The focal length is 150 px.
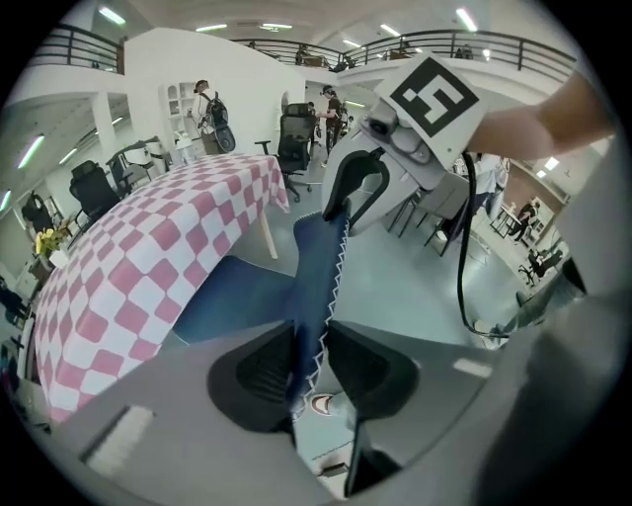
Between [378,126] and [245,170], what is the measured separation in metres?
0.533

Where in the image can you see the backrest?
[321, 268]

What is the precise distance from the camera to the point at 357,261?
1.168 meters

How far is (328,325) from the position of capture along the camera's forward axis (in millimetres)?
97

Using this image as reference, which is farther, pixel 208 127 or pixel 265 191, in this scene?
pixel 208 127

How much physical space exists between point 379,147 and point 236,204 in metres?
0.504

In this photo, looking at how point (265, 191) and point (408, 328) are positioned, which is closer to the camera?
point (265, 191)

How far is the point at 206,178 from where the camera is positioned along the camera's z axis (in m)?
0.448

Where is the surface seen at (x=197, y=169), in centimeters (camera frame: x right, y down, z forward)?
(-49.5, -37.5, 52.8)

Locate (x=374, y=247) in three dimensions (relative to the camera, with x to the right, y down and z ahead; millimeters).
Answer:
(627, -40, 1278)

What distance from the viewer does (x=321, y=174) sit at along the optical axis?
2.337 metres

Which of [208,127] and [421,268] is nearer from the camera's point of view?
[421,268]

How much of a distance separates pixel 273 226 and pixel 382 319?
47.00 inches

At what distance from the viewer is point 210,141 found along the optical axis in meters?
1.620

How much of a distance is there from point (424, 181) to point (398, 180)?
0.025 meters

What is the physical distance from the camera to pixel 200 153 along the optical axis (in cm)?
166.2

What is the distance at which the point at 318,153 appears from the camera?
317.8 cm

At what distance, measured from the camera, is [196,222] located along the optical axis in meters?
0.352
